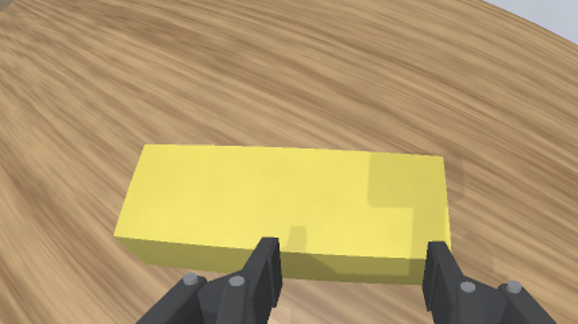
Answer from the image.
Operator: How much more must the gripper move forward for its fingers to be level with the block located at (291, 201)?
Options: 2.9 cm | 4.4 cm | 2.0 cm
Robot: 4.4 cm
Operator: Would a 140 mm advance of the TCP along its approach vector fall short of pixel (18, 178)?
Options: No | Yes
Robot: No
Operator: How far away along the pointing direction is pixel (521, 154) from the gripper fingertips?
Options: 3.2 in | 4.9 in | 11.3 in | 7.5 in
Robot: 4.9 in
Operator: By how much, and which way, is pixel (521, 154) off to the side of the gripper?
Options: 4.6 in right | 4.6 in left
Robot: 4.6 in right
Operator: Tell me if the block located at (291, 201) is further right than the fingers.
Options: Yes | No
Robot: No
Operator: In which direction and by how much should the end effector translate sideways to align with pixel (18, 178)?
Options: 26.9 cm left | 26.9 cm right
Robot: 26.9 cm left
